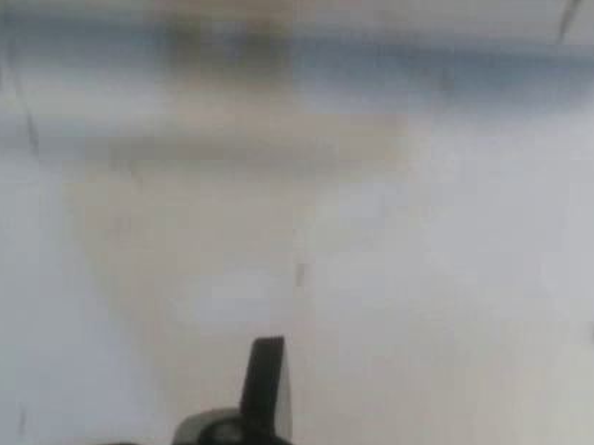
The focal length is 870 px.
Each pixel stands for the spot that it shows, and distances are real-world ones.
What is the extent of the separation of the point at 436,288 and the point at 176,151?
0.191 metres

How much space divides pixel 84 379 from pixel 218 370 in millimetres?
78

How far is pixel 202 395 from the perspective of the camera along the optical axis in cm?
51.8

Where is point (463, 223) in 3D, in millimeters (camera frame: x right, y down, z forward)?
(108, 1, 565)

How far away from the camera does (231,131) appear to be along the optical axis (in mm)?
584

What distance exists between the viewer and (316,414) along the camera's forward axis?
51.6 centimetres

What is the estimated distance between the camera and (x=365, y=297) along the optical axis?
543 millimetres

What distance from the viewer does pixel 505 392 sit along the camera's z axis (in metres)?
0.524

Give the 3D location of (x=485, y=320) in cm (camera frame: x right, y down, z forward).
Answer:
(11.7, 6.1, 54.1)

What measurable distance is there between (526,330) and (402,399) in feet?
0.295

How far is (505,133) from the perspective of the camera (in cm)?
59.0

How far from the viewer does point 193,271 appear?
54.7cm

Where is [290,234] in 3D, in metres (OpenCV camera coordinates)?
(-0.004, 0.007, 0.558)

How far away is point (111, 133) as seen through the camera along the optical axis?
0.580 metres

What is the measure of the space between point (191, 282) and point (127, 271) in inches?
1.58

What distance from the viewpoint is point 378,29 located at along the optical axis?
573 millimetres

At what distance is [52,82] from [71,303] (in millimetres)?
157

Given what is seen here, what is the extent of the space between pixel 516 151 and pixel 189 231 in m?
0.225
